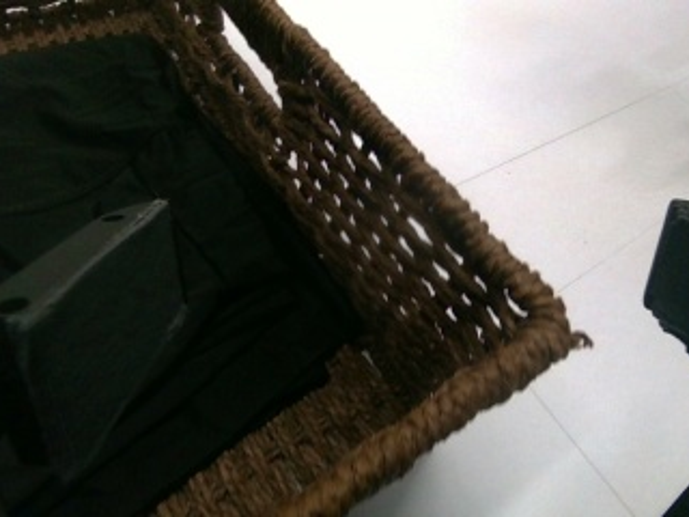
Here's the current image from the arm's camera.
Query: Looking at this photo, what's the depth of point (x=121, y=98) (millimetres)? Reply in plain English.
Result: Point (x=121, y=98) is at a depth of 267 millimeters.
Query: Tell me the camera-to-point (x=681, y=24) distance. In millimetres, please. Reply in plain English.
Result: The z-distance from the camera to point (x=681, y=24) is 444 millimeters.
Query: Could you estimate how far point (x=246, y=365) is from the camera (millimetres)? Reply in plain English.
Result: The distance from the camera to point (x=246, y=365) is 207 millimeters.
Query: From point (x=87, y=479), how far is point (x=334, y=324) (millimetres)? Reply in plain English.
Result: The straight-line distance between point (x=87, y=479) and point (x=334, y=324) is 111 millimeters.
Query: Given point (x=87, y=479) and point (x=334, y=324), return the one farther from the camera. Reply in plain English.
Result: Of point (x=87, y=479) and point (x=334, y=324), the one farther from the camera is point (x=334, y=324).
